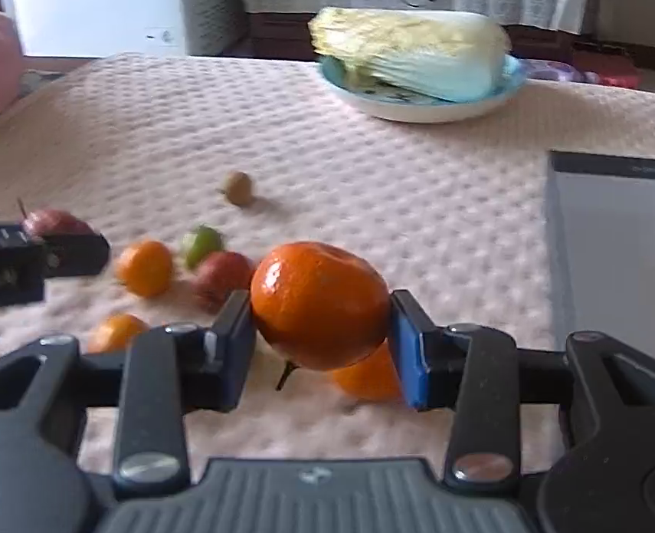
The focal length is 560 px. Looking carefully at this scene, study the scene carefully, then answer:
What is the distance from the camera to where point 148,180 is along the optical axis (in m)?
0.431

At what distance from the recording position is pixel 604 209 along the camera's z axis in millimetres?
356

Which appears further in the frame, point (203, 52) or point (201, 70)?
point (203, 52)

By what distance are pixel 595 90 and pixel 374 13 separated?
10.01 inches

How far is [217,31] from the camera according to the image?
1.954 m

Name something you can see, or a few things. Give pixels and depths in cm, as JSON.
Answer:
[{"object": "bowl", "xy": [424, 107], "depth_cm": 44.9}, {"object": "cabbage", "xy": [416, 54], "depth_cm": 48.2}]

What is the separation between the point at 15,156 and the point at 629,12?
2.125m

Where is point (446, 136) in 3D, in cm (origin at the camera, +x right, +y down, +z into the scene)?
(10.2, -10.8, 46.8)

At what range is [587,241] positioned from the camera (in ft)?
1.102

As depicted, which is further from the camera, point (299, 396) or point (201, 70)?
point (201, 70)

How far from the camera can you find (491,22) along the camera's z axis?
1.539 ft

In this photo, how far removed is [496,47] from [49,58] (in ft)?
2.033

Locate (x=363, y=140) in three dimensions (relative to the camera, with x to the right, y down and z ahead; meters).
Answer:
(0.030, -0.105, 0.468)

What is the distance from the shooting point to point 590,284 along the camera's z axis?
0.306 meters

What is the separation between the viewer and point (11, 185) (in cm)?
42.8

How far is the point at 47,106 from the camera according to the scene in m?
0.562

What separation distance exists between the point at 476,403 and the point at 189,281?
27.9 cm

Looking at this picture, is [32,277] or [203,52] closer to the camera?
[32,277]
